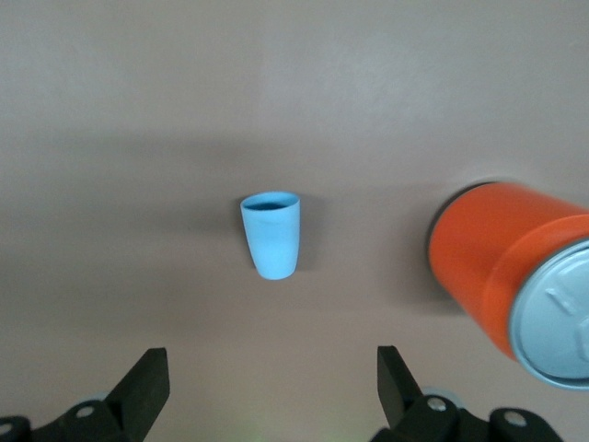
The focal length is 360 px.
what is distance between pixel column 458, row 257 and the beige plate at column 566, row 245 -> not visible
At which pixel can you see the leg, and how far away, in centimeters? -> not in the image
